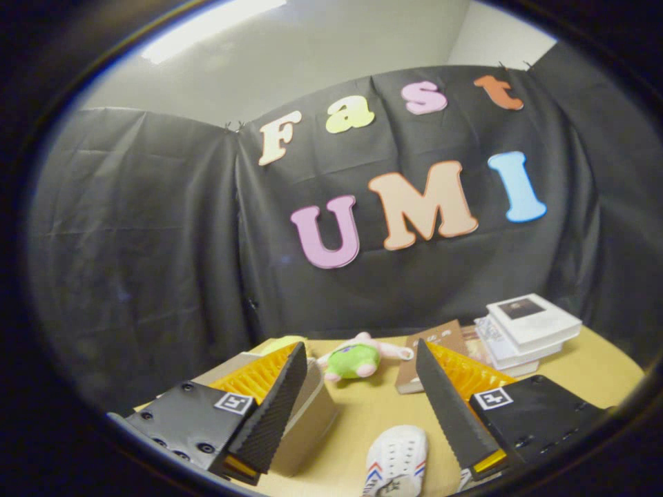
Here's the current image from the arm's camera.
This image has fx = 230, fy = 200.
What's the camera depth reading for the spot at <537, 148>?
Approximately 20.9 inches.
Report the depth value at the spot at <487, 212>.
The spot at <487, 212> sits about 26.9 inches away.
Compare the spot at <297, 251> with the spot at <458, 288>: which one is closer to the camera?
The spot at <458, 288>, I think.
